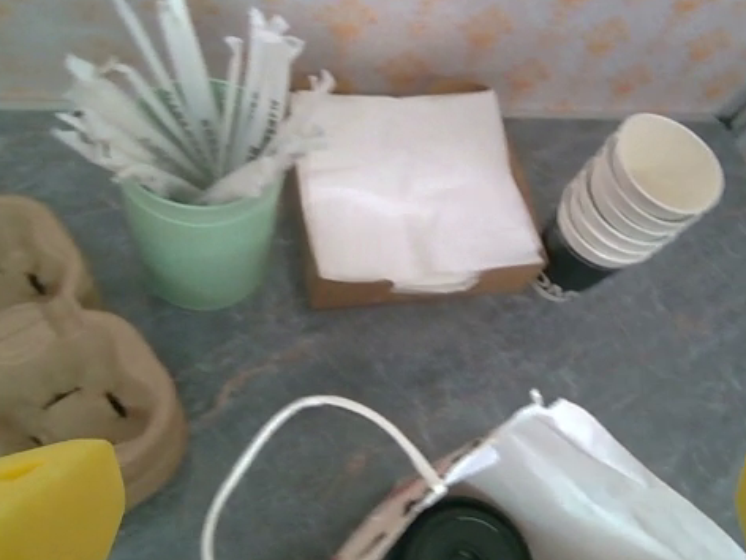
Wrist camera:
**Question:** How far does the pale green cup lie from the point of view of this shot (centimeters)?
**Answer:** 42.4 cm

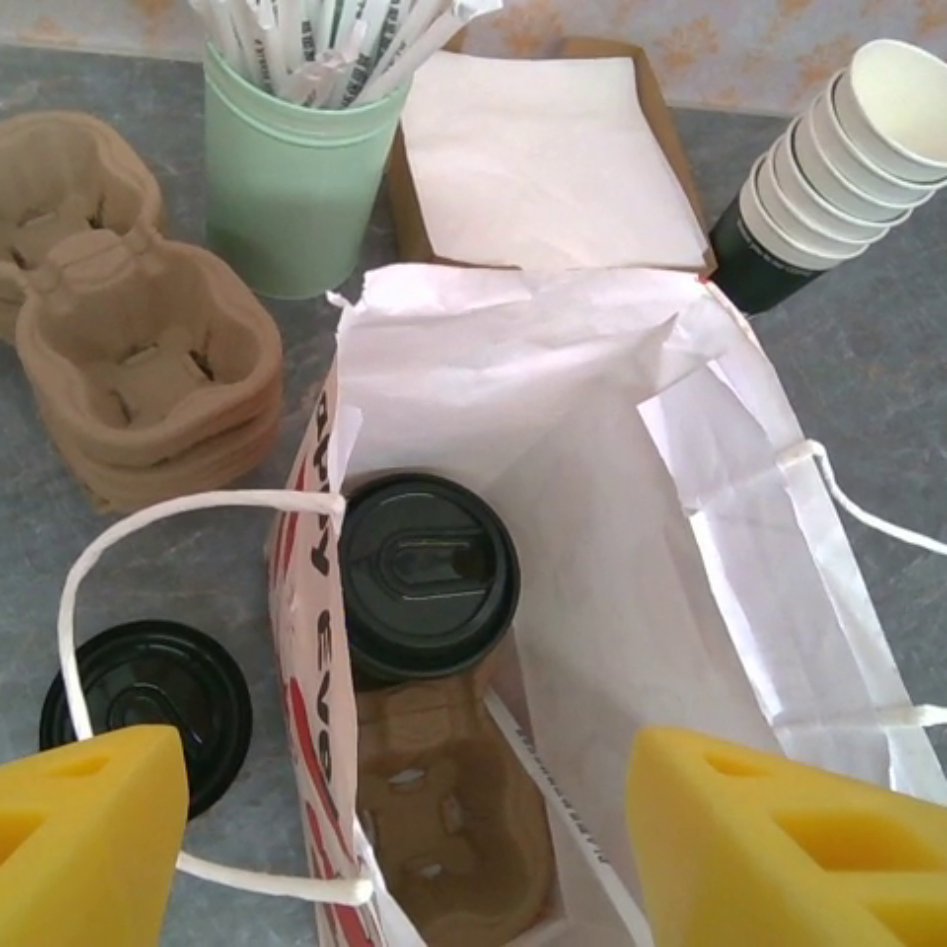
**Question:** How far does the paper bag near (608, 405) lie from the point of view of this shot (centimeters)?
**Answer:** 28.6 cm

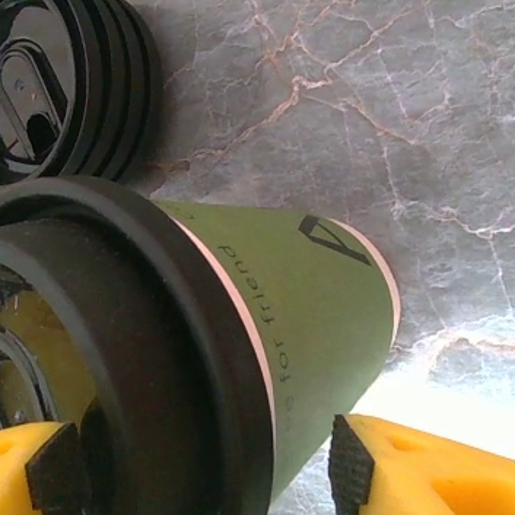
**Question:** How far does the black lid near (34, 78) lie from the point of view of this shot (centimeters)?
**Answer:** 21.0 cm

